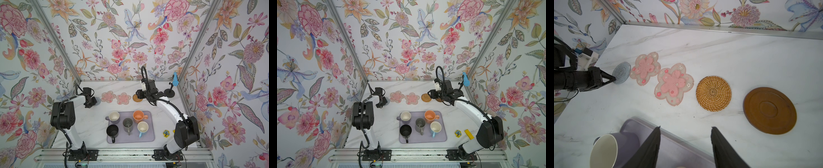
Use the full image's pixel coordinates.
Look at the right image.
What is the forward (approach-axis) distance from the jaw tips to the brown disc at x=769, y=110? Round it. 12 centimeters from the fingertips.
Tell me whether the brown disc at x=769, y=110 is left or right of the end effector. Going by the photo, right.
